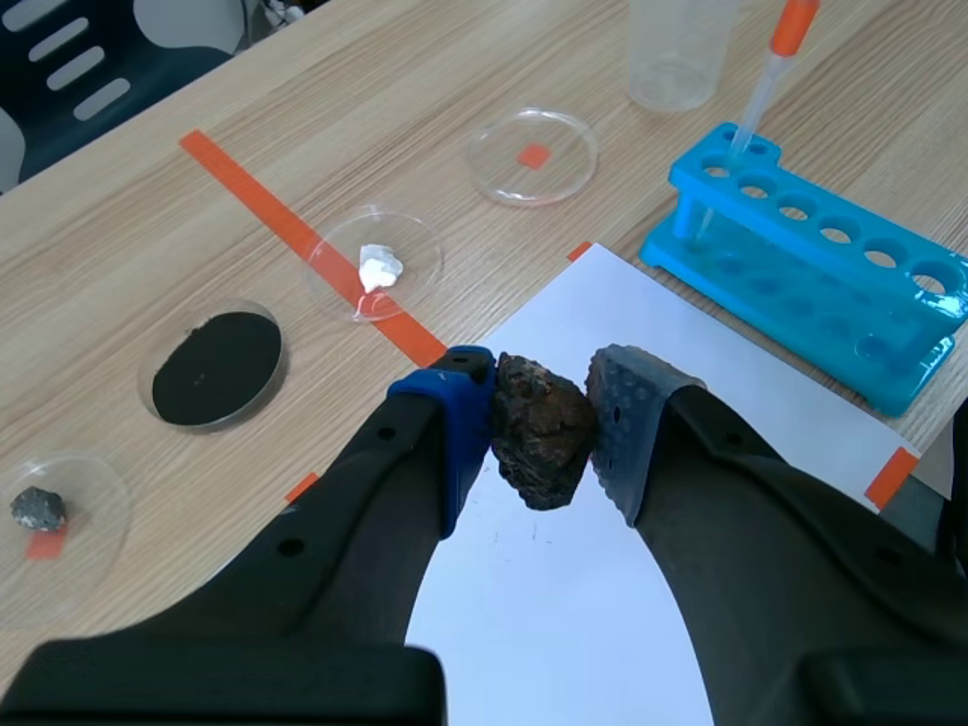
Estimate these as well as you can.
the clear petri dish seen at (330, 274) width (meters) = 0.090
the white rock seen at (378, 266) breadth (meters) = 0.027
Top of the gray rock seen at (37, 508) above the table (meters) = 0.023
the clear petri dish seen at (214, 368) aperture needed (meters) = 0.093
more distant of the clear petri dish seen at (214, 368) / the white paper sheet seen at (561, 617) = clear petri dish
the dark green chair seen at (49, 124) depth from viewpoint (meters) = 0.983
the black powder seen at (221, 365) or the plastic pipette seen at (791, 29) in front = plastic pipette
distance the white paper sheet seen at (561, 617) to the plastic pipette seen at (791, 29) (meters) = 0.266
